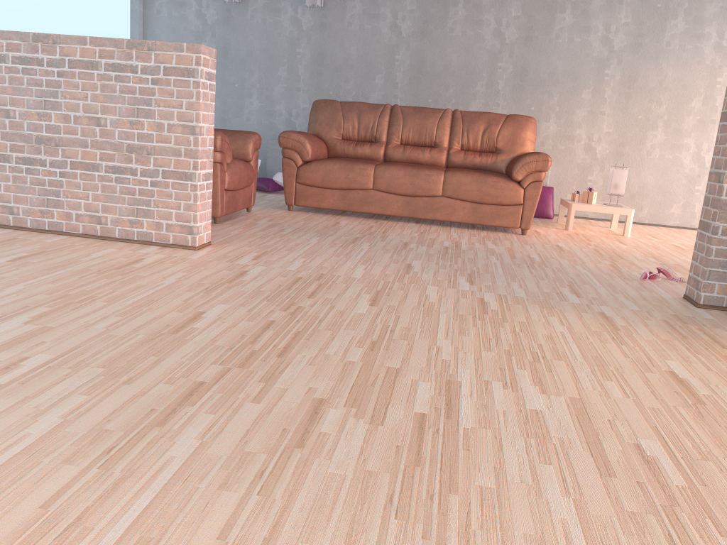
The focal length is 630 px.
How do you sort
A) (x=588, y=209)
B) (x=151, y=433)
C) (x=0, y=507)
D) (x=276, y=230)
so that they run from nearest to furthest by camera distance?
(x=0, y=507)
(x=151, y=433)
(x=276, y=230)
(x=588, y=209)

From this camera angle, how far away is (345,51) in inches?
260

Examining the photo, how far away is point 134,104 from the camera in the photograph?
3.28 meters

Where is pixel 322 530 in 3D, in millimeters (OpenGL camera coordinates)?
(-73, -460, -1122)

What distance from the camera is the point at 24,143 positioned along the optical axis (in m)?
3.41

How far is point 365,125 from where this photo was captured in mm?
5699

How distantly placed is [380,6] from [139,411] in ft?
19.2

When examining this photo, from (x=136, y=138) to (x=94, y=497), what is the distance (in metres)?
2.52

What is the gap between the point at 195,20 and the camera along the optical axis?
22.2ft

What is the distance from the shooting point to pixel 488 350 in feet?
7.09

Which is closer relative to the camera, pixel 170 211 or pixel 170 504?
pixel 170 504

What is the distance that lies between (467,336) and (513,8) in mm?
5009

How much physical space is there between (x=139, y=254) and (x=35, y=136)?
931mm

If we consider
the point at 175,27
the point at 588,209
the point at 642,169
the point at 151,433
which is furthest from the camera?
the point at 175,27

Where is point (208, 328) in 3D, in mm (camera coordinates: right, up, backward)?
(-528, -192, -2143)

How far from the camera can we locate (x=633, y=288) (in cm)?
337

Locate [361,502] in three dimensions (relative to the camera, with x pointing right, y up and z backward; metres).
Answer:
(0.00, -0.44, -1.22)

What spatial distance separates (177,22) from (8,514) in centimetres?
665

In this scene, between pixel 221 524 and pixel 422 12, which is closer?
pixel 221 524

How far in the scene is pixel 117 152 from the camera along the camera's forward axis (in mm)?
3343

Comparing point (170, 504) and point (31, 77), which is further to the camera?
point (31, 77)

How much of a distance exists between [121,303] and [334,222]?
2.62 m

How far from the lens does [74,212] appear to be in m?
3.45
